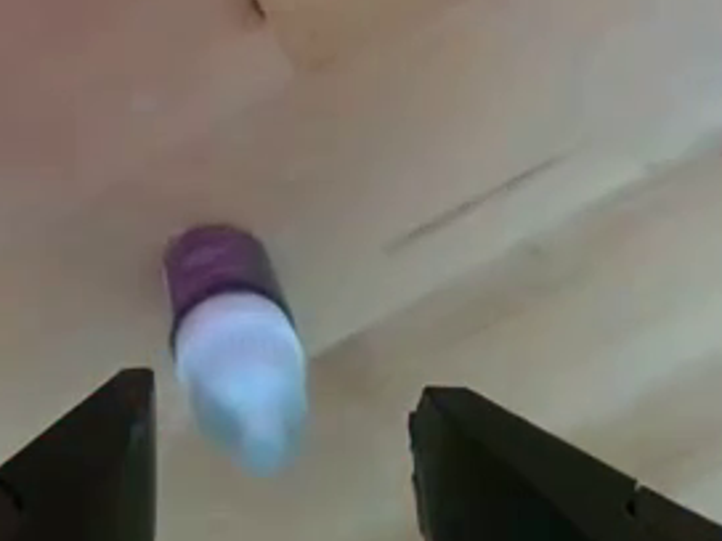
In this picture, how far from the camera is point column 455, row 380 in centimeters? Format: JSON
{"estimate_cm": 17.3}
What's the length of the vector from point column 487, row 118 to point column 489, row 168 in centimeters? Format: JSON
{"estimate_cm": 0.9}
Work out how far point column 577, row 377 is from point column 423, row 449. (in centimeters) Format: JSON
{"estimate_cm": 9.0}
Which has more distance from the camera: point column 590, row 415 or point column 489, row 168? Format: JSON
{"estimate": "point column 590, row 415"}
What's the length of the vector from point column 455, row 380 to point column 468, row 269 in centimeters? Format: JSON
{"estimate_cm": 2.4}
